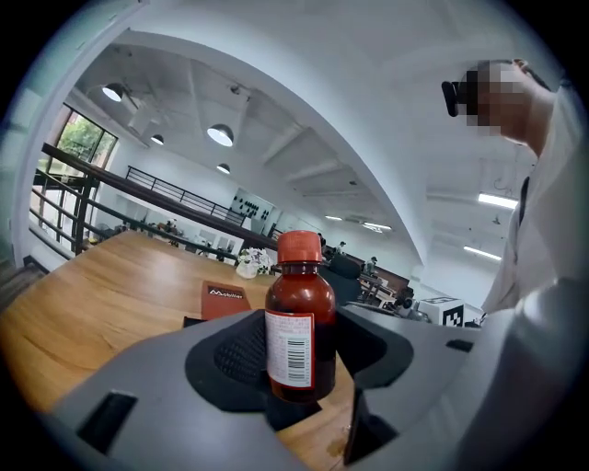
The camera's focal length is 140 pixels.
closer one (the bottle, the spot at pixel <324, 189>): The bottle.
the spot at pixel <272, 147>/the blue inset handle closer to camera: Not in view.
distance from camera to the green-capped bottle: Not in this picture.
